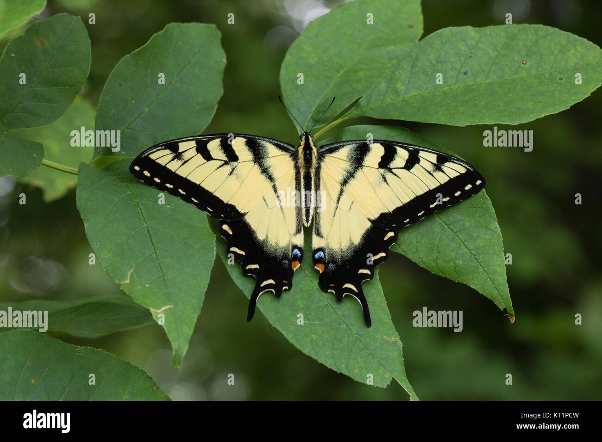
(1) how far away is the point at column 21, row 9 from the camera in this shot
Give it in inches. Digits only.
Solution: 8.7
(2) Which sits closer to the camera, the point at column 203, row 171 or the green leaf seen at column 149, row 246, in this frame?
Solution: green leaf seen at column 149, row 246
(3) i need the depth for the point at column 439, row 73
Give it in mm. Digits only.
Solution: 231
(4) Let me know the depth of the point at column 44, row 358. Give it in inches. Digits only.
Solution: 8.7
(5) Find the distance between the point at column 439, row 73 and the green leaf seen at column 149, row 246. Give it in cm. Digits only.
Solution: 10.6
